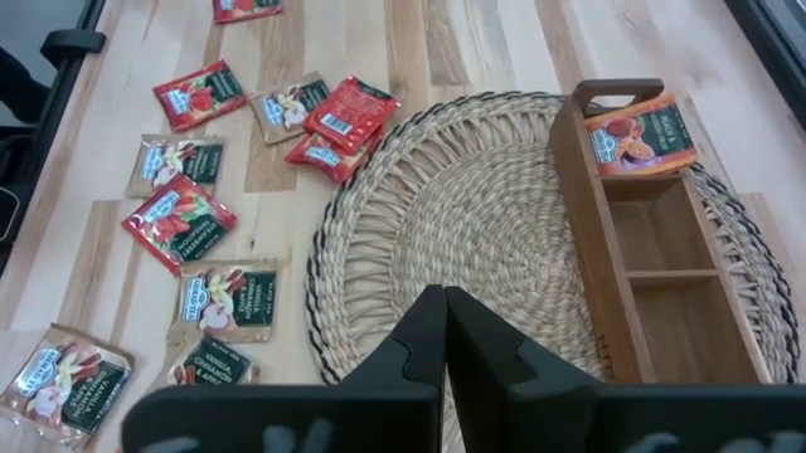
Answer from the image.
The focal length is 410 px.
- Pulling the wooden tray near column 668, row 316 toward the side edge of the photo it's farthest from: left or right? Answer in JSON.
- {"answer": "left"}
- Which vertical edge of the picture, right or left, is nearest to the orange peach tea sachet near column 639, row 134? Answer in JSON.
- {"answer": "right"}
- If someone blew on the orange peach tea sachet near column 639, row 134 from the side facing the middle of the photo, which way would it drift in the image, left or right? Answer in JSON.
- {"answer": "right"}
